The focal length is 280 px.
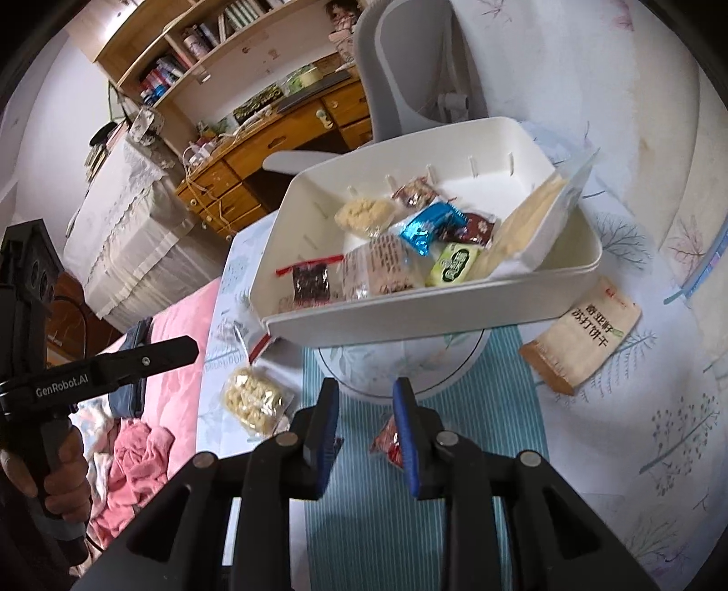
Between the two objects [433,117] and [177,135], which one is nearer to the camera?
[433,117]

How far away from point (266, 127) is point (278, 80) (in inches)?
21.36

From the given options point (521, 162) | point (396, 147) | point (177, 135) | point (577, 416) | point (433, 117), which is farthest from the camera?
point (177, 135)

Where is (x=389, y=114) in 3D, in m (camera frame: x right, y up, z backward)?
(0.044, 0.360, -0.410)

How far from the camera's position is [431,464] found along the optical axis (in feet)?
0.218

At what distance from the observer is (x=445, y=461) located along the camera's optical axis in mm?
67

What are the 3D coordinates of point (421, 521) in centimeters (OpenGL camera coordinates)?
(4.8, -17.8, -18.7)

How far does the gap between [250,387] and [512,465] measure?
11.35 inches

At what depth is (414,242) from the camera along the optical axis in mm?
284

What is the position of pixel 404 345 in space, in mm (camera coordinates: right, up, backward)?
(39, -32, -276)

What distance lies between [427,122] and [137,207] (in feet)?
4.788

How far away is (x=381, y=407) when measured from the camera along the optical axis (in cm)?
25.5

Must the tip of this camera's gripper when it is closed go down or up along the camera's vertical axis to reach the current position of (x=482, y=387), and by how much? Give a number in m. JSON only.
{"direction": "down", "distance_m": 0.029}

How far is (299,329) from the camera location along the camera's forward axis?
0.865 feet

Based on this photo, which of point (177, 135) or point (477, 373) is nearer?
point (477, 373)

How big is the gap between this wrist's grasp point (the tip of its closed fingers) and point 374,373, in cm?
14.8

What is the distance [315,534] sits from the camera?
21.1 cm

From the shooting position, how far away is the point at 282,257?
1.056 feet

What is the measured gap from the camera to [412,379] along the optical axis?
10.08 inches

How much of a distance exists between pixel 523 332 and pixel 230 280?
47.6cm

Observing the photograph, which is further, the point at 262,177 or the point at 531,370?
the point at 262,177

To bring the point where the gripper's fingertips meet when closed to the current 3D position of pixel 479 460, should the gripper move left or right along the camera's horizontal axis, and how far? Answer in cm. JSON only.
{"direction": "right", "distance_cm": 2.9}

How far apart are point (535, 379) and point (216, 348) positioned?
0.435 meters

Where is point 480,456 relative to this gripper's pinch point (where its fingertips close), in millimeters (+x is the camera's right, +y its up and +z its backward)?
(30, -2, 65)

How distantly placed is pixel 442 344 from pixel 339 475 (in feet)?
0.532

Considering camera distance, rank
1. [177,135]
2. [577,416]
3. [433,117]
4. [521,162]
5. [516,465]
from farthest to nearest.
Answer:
[177,135] → [433,117] → [521,162] → [577,416] → [516,465]

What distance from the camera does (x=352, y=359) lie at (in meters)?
0.292
